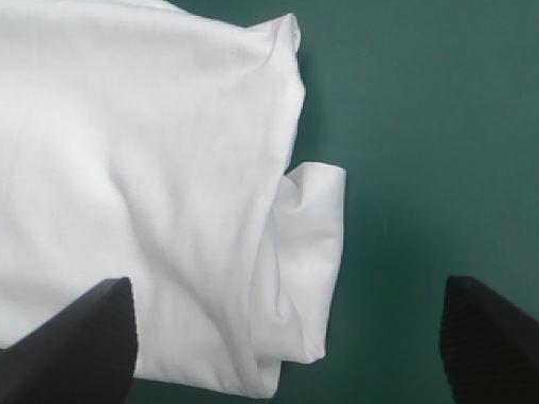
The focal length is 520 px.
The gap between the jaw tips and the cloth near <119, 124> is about 20.1 centimetres.
